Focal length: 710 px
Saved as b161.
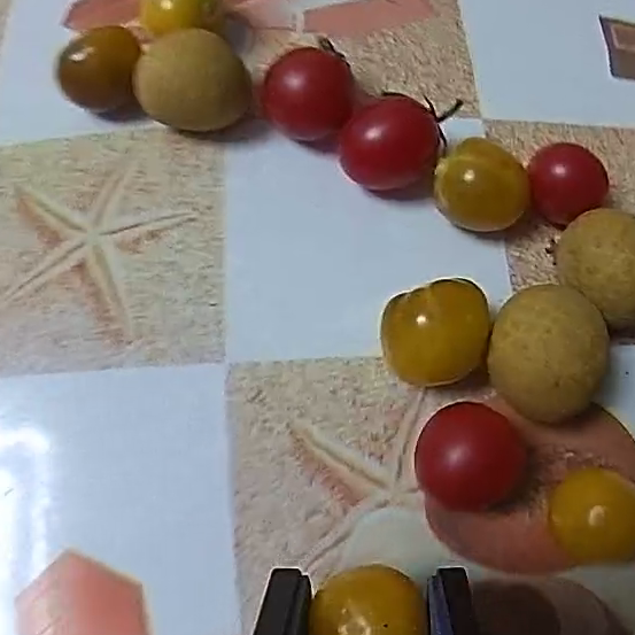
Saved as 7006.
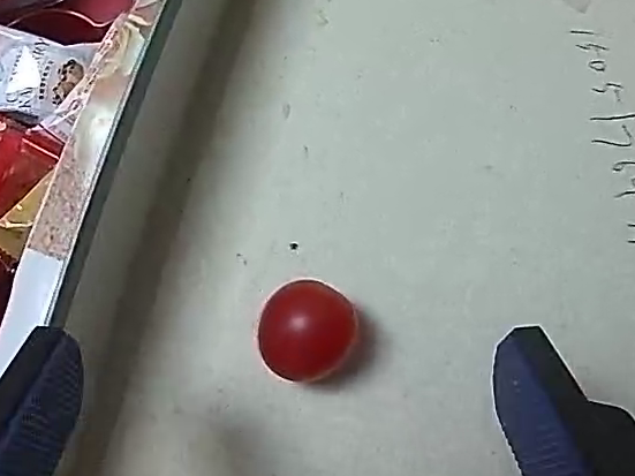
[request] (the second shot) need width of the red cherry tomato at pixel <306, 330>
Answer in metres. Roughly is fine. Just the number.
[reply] 0.02
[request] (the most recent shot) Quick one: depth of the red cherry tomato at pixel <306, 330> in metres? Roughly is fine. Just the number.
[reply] 0.14
